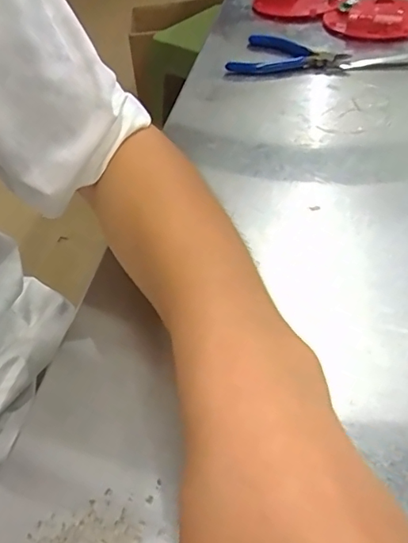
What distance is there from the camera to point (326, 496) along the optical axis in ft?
0.490

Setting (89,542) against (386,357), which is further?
(386,357)

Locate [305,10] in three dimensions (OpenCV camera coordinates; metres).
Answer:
(0.125, -0.327, 0.620)

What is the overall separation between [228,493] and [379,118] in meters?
0.387

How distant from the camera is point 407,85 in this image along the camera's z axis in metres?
0.489

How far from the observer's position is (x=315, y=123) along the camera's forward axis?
467 mm

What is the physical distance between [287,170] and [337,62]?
0.466 feet

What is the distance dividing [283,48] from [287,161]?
0.171m

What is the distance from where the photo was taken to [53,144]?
0.269m

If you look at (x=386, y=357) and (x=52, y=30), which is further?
(x=386, y=357)

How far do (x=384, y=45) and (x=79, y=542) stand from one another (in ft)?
1.780

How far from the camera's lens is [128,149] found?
0.289 m

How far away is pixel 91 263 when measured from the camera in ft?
4.563

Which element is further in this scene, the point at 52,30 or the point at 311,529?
the point at 52,30

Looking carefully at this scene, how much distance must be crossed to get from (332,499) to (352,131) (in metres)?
0.367

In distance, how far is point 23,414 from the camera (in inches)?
14.73

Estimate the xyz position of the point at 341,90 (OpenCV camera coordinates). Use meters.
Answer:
(0.133, -0.178, 0.495)

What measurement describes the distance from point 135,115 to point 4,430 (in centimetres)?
24.1

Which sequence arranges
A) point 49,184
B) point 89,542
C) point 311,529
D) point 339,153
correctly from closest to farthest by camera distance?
point 311,529 → point 89,542 → point 49,184 → point 339,153

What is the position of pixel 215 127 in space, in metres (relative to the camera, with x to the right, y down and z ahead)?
(0.010, -0.145, 0.496)

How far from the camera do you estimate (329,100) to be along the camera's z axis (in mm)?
488

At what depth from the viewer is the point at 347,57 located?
52.2 cm

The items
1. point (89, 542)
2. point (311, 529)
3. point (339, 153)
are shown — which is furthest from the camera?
point (339, 153)
